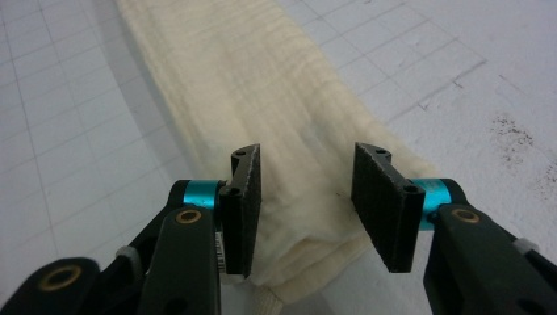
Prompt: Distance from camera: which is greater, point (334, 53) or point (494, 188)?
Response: point (334, 53)

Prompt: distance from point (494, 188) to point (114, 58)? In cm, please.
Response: about 19.9 cm

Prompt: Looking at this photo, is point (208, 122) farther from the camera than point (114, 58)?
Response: no

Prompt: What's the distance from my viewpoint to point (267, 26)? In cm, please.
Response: about 16.2 cm

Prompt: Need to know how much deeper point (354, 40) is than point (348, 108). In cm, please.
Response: about 3.1 cm

